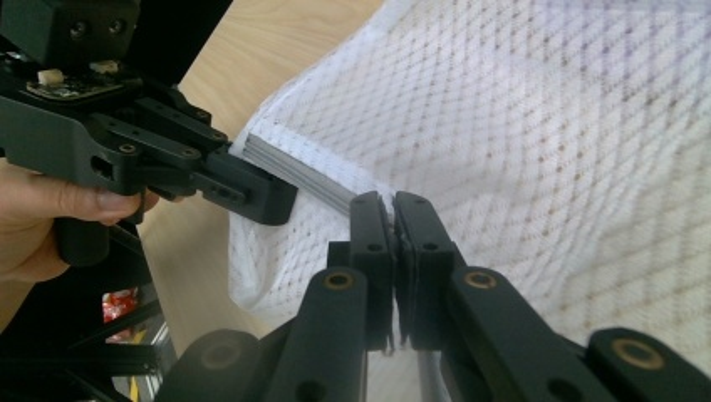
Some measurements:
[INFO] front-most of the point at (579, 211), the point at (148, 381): the point at (579, 211)
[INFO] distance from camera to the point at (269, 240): 155 millimetres
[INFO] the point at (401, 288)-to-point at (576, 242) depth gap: 35 millimetres
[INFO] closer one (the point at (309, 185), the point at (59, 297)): the point at (309, 185)
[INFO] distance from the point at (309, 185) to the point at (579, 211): 90 millimetres
